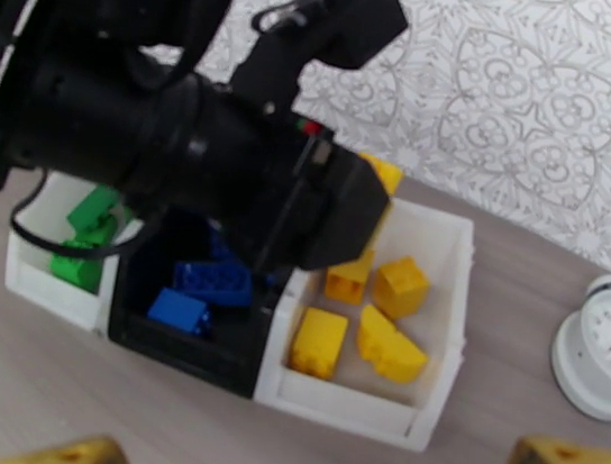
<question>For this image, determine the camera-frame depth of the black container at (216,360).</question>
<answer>In this image, the depth of the black container at (216,360) is roughly 0.307 m.</answer>
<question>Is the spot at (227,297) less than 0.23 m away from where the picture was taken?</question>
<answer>Nope</answer>
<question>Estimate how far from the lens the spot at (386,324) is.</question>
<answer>Relative to the camera, the spot at (386,324) sits at a depth of 0.349 m.</answer>
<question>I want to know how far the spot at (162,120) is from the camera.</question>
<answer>Along the camera's viewing axis, the spot at (162,120) is 0.164 m out.</answer>
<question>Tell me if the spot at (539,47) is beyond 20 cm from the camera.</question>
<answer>Yep</answer>
